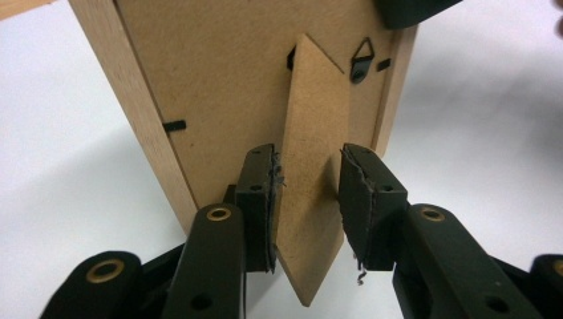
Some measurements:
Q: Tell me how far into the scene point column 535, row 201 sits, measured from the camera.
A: 17cm from the camera.
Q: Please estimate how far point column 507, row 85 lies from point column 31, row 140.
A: The distance is about 34cm.
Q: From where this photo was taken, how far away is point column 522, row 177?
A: About 18cm.
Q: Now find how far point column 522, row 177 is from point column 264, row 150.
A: About 18cm.
